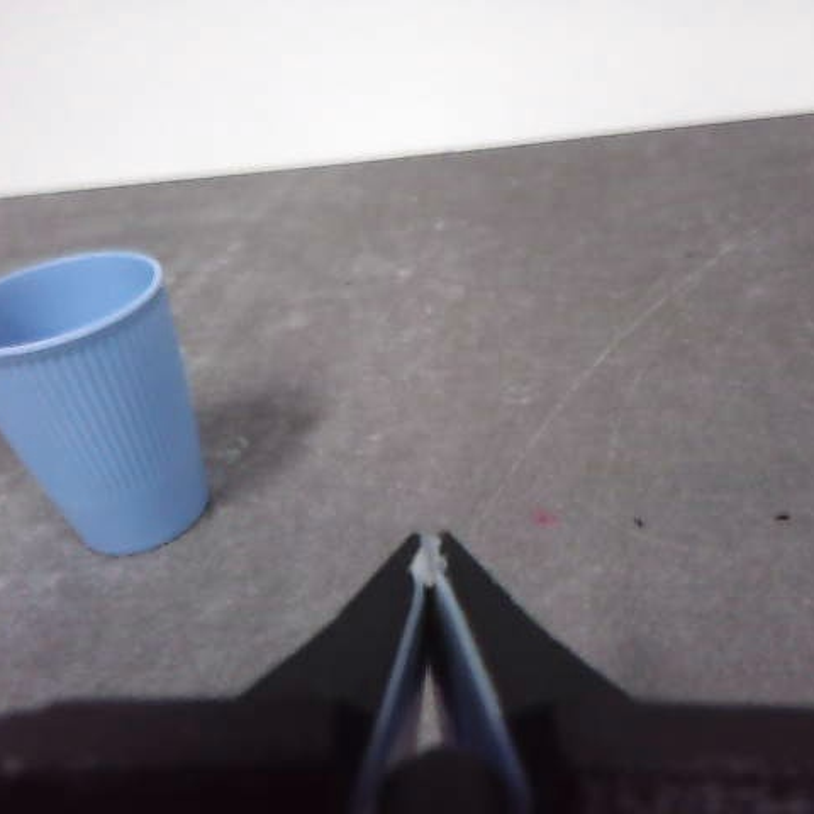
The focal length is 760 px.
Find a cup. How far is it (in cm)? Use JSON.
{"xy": [85, 399], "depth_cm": 26.6}
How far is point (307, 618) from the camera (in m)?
0.281
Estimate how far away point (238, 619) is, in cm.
28.5
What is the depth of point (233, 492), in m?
0.348
